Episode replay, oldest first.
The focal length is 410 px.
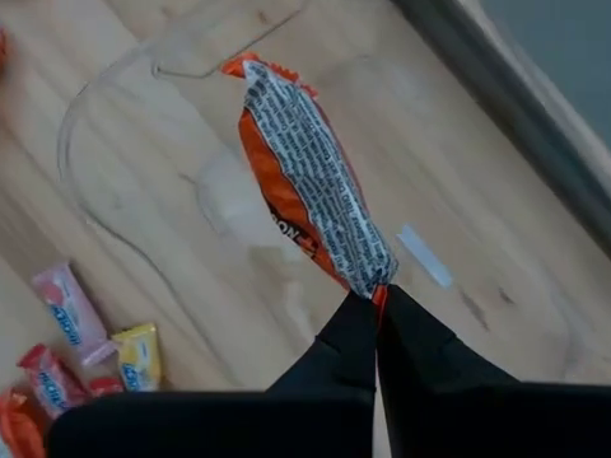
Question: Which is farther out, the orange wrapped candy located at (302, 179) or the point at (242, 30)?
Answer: the point at (242, 30)

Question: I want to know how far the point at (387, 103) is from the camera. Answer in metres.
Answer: 0.24 meters

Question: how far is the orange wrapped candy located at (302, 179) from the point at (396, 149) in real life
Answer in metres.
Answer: 0.15 meters

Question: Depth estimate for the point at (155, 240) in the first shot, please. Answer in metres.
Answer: 0.25 meters

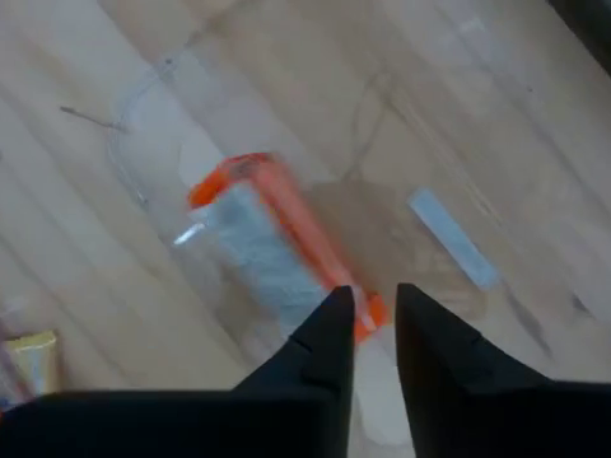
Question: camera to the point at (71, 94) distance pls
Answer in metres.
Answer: 0.17 meters

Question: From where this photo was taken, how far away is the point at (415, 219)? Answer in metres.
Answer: 0.16 meters

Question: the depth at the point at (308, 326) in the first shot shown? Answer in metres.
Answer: 0.24 meters

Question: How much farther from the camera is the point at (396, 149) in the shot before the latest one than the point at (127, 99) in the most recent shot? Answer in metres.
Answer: 0.08 meters

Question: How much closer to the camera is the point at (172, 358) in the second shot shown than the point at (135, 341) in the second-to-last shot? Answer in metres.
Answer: 0.07 meters

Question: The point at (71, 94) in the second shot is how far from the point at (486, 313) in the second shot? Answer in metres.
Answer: 0.18 meters

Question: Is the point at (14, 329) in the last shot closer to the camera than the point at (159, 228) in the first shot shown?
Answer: yep

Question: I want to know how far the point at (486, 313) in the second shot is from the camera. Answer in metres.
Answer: 0.16 meters

